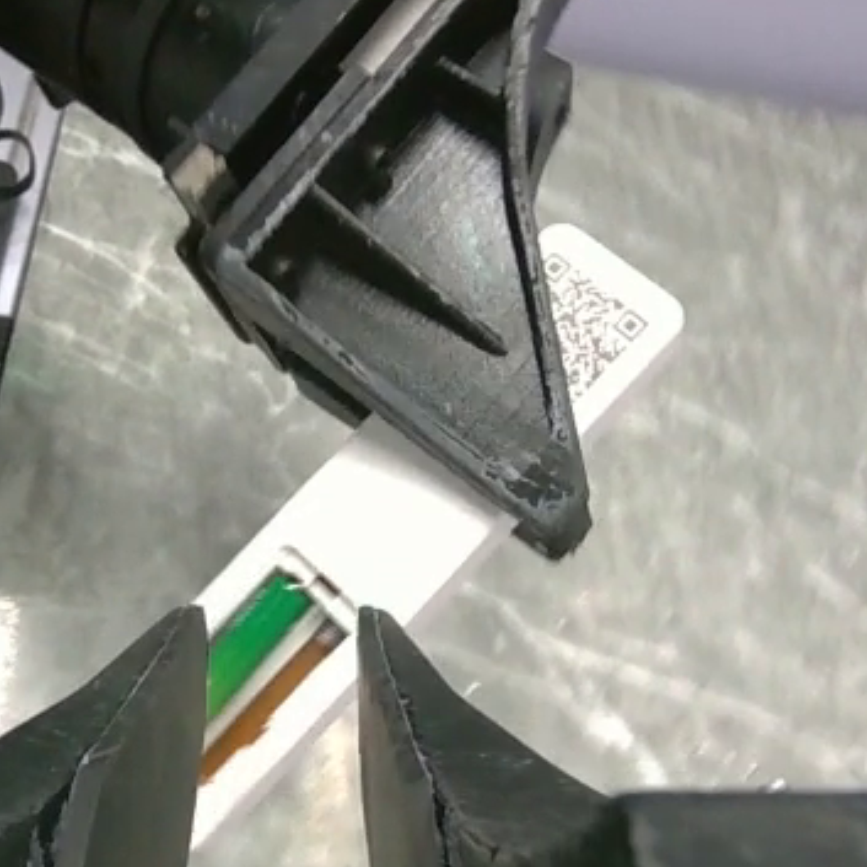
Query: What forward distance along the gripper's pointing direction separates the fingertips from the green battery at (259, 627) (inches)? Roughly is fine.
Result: about 1 inch
